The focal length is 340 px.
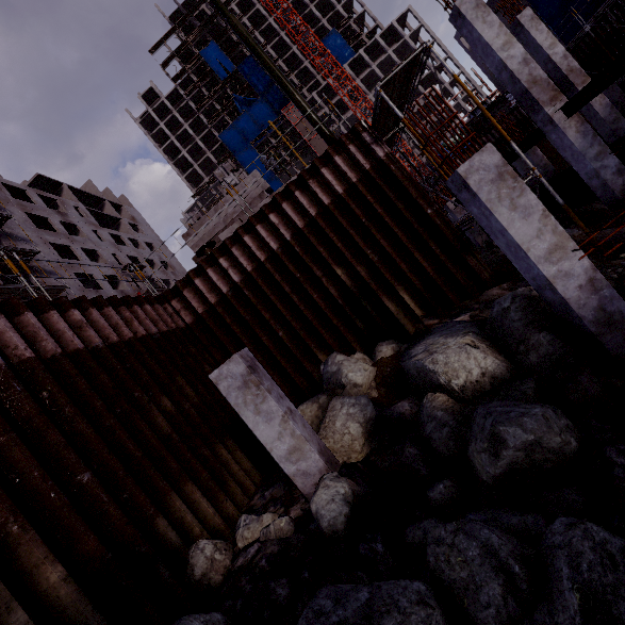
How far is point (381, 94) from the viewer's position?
8.16 metres

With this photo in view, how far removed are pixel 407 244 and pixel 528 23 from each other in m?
12.3

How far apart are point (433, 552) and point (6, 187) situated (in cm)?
5004

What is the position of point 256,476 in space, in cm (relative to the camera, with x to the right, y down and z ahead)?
(-135, 394, 823)

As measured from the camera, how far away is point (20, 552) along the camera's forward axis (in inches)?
149

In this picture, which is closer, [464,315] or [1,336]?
[1,336]

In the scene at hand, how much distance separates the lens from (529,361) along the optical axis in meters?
5.62

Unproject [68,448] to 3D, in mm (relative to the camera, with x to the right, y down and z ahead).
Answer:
(-3471, 1943, 4911)

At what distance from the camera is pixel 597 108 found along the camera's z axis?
1365 centimetres

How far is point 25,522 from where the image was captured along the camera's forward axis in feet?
12.9

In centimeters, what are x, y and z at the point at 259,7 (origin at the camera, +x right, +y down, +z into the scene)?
(-1121, -6439, 7171)

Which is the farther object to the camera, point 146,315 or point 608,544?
point 146,315

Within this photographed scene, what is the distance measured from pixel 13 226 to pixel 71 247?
19.3ft

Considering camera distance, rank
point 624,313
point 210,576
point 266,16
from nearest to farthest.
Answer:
point 624,313 → point 210,576 → point 266,16

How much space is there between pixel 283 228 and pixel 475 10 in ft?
26.5

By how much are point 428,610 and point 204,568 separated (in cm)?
363

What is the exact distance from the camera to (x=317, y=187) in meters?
9.83

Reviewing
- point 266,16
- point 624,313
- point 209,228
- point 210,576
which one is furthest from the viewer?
point 266,16

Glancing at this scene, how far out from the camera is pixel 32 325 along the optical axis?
5874 millimetres

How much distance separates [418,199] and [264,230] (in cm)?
452

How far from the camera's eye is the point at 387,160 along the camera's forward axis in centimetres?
956

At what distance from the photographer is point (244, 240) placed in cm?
1016

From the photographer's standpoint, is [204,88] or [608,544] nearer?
[608,544]
